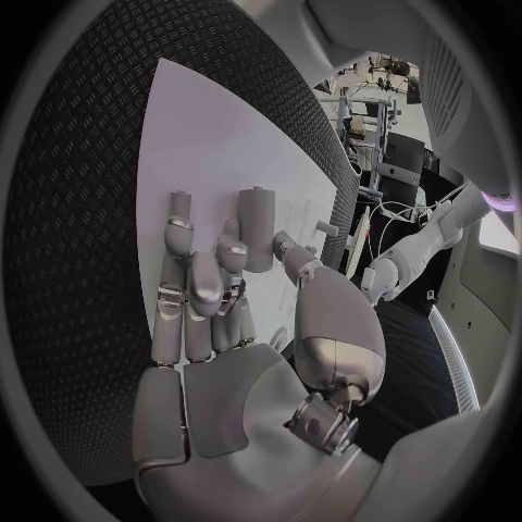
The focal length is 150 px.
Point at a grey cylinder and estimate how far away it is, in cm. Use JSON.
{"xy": [256, 206], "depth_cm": 11.9}
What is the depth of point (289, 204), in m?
0.194
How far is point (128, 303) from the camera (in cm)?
8.8
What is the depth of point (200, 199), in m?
0.107
